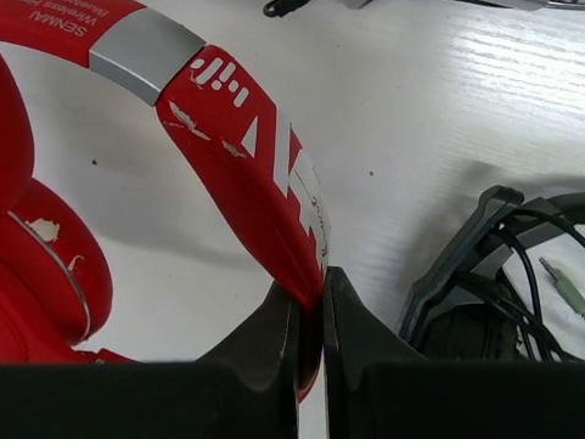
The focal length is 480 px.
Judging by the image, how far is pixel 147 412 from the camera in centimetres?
3.4

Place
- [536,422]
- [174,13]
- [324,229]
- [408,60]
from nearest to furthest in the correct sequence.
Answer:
[536,422]
[324,229]
[408,60]
[174,13]

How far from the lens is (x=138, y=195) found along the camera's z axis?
31.3 centimetres

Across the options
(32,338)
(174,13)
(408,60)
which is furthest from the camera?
(174,13)

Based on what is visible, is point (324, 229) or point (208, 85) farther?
point (324, 229)

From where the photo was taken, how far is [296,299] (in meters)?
0.115

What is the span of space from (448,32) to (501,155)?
70 millimetres

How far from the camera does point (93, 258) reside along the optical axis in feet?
0.675

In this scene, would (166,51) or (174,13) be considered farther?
(174,13)

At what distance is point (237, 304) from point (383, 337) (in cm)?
24.9

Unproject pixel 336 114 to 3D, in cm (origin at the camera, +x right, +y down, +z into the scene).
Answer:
(2.4, -5.8, 26.1)

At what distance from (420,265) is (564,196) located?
3.53 inches

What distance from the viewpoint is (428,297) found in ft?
0.789

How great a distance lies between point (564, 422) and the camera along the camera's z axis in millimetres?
30

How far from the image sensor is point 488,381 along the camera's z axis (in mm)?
33

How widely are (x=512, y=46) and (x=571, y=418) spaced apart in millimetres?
236

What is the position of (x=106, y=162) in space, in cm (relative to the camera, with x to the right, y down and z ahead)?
(-11.8, -3.7, 31.0)

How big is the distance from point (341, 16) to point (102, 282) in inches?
6.73

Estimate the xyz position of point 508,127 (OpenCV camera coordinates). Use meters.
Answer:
(0.113, -0.048, 0.240)

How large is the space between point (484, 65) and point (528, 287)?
13.1 cm

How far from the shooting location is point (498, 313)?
22.5 centimetres

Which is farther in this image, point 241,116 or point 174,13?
point 174,13

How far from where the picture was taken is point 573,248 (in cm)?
25.6
